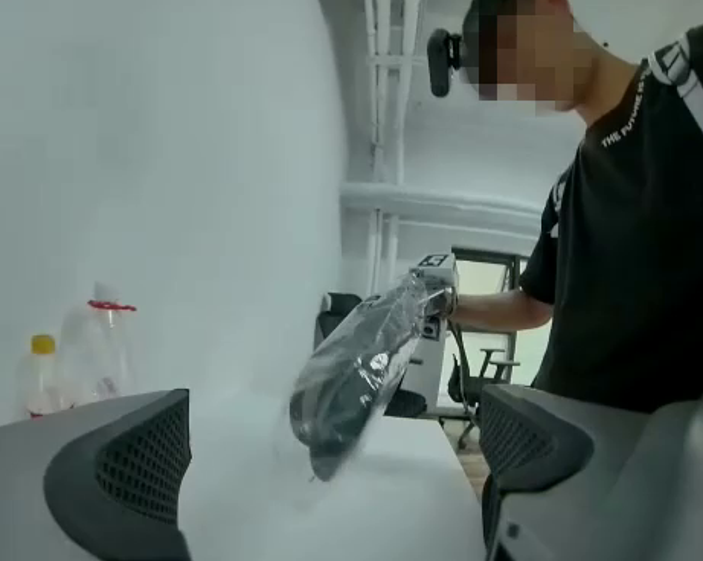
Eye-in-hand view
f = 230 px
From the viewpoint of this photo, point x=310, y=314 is 140.4 centimeters away.
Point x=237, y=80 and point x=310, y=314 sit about 121.5 centimeters from each other.
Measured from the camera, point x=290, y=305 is 104.2 centimeters away.
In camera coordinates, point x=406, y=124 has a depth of 228.9 centimeters.
